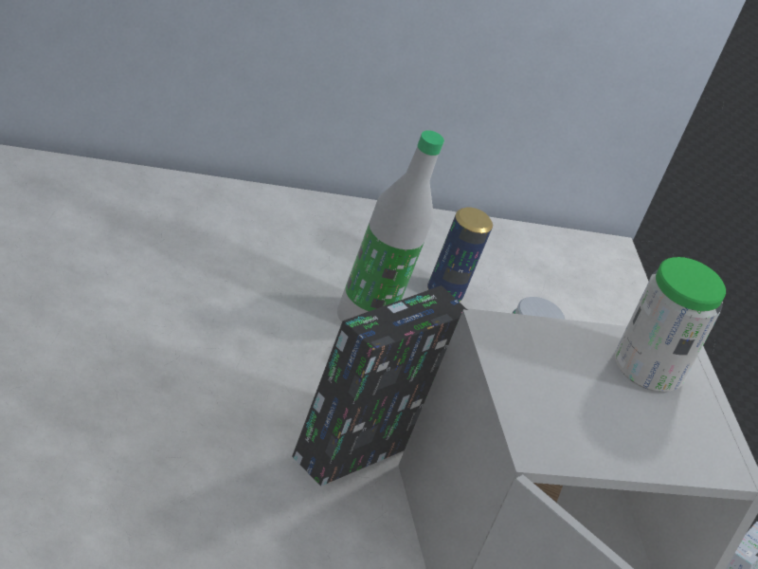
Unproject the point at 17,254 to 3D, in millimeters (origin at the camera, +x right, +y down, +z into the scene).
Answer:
(-464, -38, 2642)

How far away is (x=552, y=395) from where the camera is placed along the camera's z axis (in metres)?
2.320

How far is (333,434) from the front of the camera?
2433mm

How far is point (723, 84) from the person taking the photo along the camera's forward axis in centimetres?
541.7

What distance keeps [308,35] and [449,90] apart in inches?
8.92

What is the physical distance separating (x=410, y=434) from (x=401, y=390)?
115 millimetres

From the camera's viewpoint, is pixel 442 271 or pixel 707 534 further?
pixel 442 271

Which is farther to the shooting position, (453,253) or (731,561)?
(453,253)

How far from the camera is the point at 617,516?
2572mm

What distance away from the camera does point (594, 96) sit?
115.46 inches

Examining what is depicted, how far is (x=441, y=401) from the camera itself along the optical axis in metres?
2.431

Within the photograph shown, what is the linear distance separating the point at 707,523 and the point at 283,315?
640mm

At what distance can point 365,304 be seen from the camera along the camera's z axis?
2696 millimetres

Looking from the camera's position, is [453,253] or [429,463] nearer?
[429,463]

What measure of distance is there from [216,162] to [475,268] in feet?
1.318

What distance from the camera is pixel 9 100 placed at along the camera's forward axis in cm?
278.4

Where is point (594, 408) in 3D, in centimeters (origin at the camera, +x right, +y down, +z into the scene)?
(24.3, 14.0, 232.5)
